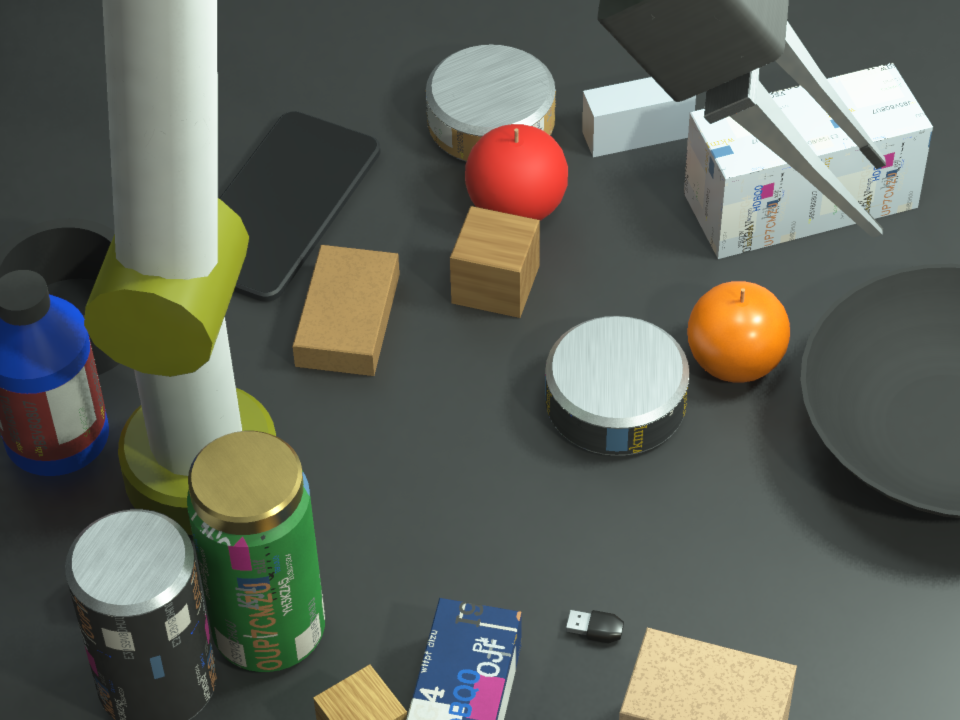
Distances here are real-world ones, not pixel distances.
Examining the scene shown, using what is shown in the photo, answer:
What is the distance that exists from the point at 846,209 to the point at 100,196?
62.1 cm

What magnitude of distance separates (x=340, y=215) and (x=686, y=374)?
10.56 inches

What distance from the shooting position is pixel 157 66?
109.7 cm

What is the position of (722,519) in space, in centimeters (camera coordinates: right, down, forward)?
(14.0, 9.2, 136.9)

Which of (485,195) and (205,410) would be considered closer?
(205,410)

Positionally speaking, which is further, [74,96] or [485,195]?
[74,96]

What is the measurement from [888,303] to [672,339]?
13.5 cm

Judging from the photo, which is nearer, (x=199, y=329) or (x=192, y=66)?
(x=192, y=66)

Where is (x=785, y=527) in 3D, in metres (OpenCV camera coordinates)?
(0.176, 0.097, 1.365)

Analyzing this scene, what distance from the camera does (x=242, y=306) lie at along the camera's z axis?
4.847 feet

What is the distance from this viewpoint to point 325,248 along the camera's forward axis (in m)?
1.478

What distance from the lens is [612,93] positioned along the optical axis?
1.538 m

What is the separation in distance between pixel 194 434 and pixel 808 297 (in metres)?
0.403

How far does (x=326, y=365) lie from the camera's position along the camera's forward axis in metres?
1.439

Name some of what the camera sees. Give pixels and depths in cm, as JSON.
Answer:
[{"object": "cube", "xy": [495, 261], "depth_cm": 143.8}]

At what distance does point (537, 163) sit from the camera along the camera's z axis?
4.838 feet

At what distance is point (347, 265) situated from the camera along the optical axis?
4.820 ft

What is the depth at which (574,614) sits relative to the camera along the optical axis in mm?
1321
